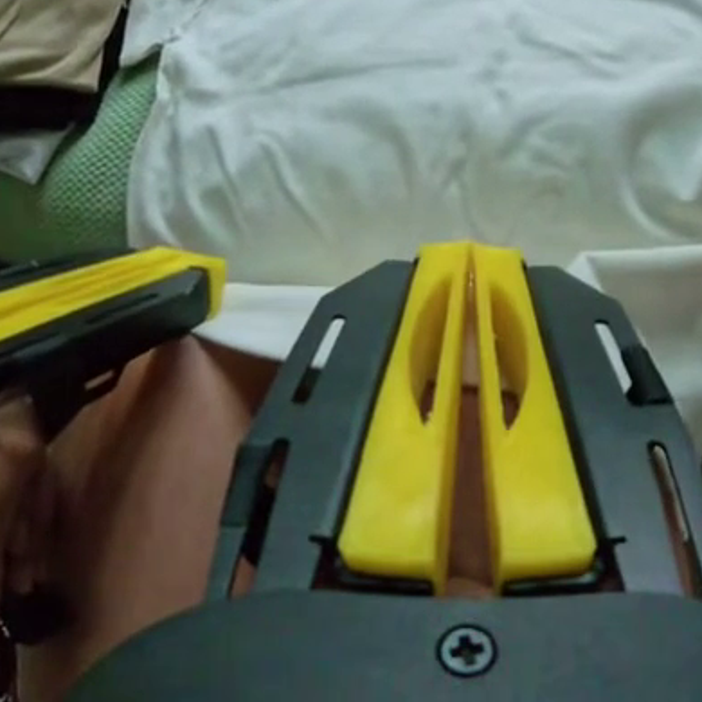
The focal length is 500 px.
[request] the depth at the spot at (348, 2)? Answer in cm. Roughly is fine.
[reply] Close to 32 cm.
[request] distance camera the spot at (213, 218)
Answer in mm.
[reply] Roughly 326 mm from the viewpoint.
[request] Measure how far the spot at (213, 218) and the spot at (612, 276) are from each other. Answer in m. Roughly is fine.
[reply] Approximately 0.25 m.
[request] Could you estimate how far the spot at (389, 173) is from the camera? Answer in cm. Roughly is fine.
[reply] The depth is 27 cm.
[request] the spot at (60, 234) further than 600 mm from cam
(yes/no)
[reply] No.
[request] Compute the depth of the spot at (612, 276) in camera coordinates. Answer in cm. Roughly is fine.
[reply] Depth: 20 cm.
